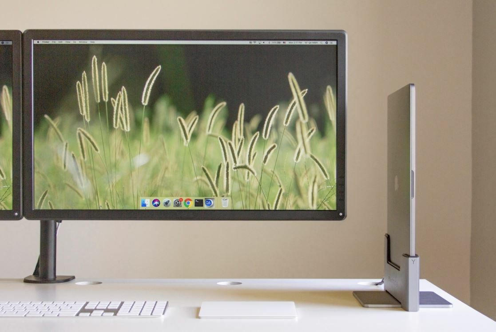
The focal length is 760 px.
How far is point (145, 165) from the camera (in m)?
1.473
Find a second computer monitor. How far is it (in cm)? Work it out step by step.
Location: (185, 124)
Edge pixels: (26, 124), (344, 127)
Apparent size = √((344 − 26)² + (127 − 124)²) = 318 px
Real size ≈ 61.5 cm
Depth = focal length × real size / apparent size = 760 × 61.5 / 318 = 147.0 cm
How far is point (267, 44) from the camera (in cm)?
147.8
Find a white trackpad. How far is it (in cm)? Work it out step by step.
Location: (247, 310)
Edge pixels: (200, 310), (295, 310)
Apparent size = 295 − 200 = 95 px
Real size ≈ 16.3 cm
Depth = focal length × real size / apparent size = 760 × 16.3 / 95 = 130.4 cm
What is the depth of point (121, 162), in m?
1.472
